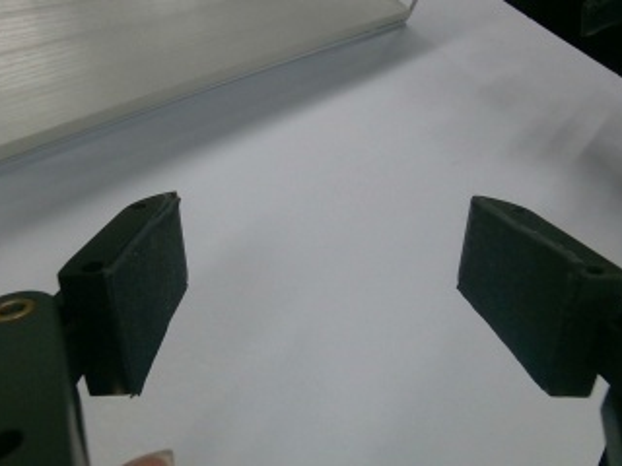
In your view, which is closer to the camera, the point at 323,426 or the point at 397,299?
the point at 323,426

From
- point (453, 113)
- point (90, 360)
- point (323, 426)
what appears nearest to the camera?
point (90, 360)

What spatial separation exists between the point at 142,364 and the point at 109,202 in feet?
0.514

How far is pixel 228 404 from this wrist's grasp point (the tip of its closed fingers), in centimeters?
10.0

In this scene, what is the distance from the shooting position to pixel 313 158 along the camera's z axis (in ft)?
0.911

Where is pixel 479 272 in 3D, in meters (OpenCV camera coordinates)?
(0.040, 0.010, 0.103)

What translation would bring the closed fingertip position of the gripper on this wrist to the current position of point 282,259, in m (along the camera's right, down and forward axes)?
(-0.021, 0.008, 0.113)

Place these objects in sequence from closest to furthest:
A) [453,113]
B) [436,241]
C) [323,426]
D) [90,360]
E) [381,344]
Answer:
[90,360] < [323,426] < [381,344] < [436,241] < [453,113]

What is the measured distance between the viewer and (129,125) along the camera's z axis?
24.8cm

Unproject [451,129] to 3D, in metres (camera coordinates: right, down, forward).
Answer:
(0.113, -0.084, 0.342)

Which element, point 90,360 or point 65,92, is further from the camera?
point 65,92

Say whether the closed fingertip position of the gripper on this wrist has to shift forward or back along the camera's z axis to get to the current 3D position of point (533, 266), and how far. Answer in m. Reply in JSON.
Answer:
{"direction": "back", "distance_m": 0.027}

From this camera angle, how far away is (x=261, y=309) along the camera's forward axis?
0.673 ft

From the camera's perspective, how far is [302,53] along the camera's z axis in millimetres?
331

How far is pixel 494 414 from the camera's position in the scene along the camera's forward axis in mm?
211

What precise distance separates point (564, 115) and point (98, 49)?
0.404 meters

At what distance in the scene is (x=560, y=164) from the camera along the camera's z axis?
35.7cm

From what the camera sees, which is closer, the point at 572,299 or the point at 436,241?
the point at 572,299

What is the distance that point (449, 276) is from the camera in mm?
253

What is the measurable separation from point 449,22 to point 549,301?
1.503 feet

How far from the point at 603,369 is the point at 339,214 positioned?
186mm

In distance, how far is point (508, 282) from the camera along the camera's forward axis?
93 millimetres

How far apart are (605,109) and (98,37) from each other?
47.1 cm

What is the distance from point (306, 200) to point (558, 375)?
0.608ft

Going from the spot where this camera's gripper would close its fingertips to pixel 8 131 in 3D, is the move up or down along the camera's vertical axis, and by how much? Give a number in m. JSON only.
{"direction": "up", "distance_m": 0.058}

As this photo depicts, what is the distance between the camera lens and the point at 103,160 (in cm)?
22.8

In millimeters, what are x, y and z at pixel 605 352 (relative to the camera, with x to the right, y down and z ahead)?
(52, 21, 76)
